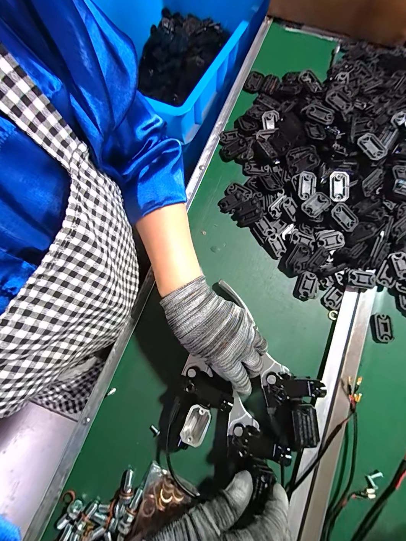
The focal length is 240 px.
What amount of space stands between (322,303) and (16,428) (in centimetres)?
124.2

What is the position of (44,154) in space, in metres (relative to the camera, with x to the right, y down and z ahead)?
(-0.110, -0.080, 0.166)

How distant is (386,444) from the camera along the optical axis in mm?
289

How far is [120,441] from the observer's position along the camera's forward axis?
0.30 metres

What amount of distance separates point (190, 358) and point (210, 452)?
11.4 centimetres

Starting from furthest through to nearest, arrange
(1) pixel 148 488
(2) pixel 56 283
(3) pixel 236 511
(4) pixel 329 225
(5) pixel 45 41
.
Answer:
(4) pixel 329 225 > (1) pixel 148 488 > (3) pixel 236 511 > (2) pixel 56 283 > (5) pixel 45 41

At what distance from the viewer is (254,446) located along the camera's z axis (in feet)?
0.90

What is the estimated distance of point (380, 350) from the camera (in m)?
0.31

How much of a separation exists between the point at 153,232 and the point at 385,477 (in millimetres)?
396

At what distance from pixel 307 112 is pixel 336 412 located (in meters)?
0.42

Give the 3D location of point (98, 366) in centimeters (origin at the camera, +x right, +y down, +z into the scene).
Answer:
(-16.3, 14.9, 37.3)

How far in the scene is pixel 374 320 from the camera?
321 mm

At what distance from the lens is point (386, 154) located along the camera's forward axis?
33.8cm

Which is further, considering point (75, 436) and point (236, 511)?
point (75, 436)

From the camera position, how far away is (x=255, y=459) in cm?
26.9

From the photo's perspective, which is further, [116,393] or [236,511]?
[116,393]

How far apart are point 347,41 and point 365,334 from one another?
0.52 metres

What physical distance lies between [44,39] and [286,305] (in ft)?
1.12

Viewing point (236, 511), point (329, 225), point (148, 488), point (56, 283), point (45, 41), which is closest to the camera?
point (45, 41)

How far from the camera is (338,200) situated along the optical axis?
0.34m

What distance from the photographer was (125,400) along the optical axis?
30.4 cm

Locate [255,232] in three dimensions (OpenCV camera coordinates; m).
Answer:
(0.077, -0.056, 0.355)

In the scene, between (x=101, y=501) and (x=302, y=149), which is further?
(x=302, y=149)
